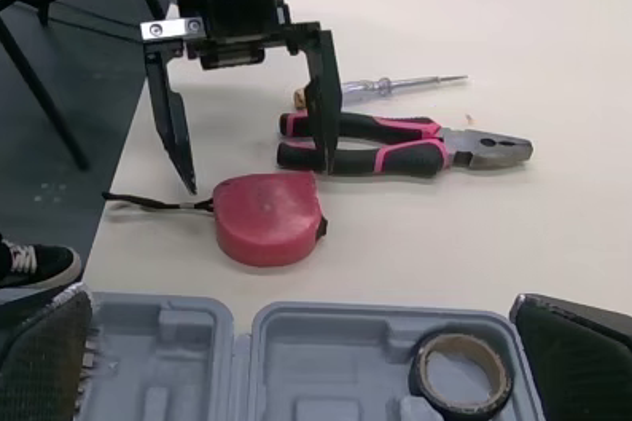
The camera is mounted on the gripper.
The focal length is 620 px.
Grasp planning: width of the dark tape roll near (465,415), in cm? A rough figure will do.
4 cm, roughly.
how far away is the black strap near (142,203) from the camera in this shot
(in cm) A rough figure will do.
35 cm.
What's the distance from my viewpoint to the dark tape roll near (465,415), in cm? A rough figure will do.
Maybe 25 cm.
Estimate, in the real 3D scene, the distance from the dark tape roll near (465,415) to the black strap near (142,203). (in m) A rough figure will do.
Somewhere around 0.20 m.
